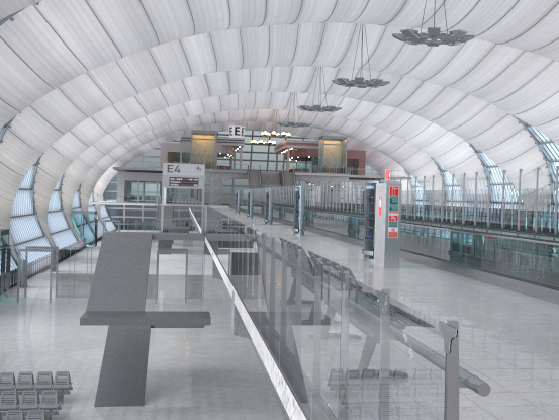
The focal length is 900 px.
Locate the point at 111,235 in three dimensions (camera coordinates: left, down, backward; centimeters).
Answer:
(588, 89, -3243)

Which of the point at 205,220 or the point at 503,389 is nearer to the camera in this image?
the point at 503,389

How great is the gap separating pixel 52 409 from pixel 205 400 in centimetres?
478

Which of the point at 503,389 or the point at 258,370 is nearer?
the point at 503,389

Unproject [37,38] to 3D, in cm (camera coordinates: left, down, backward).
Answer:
(1169, -833, -4492)

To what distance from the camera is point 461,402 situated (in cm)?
646

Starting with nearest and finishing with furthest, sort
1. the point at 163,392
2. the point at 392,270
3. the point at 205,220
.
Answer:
1. the point at 392,270
2. the point at 163,392
3. the point at 205,220

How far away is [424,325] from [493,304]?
32.6 feet

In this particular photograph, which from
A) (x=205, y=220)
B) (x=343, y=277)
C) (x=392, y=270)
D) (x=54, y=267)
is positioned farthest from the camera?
(x=54, y=267)

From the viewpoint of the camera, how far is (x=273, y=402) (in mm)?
28352

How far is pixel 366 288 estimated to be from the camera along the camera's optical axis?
164 inches

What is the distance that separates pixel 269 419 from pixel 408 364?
23.5m

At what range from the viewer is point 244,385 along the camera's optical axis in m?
30.9

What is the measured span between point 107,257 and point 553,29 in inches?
1213

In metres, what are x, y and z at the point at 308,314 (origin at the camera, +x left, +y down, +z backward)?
(-0.20, 0.70, -6.02)

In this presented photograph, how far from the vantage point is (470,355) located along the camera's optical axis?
27.6 ft

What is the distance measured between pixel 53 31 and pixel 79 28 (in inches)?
50.2

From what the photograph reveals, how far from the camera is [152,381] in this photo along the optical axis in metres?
31.4

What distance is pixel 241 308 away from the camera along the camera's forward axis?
1286cm

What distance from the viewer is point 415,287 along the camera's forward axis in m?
14.9

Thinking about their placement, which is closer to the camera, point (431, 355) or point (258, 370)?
point (431, 355)

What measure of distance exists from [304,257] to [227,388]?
24.8m

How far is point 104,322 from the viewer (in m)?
25.8
